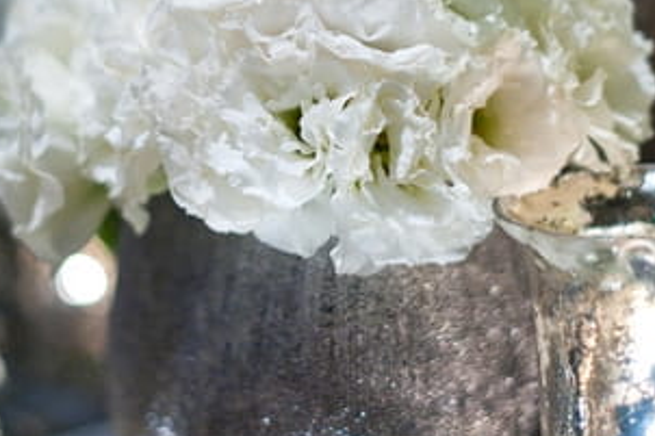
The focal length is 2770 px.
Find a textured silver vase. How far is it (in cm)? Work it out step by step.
Pixel: (319, 393)
Edge pixels: (107, 358), (536, 432)
Size in the image = sqrt((536 - 107)**2 + (432 - 358)**2) = 435 px
Real size ~ 12.7 cm
Depth = focal length * real size / size in the image = 2770 * 12.7 / 435 = 80.9 cm
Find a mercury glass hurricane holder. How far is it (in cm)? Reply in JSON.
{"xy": [645, 408], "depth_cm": 75.7}
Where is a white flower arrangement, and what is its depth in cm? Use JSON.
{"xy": [311, 57], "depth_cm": 73.1}
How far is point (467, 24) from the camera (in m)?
0.744
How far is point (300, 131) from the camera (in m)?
0.748
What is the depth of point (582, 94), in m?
0.776
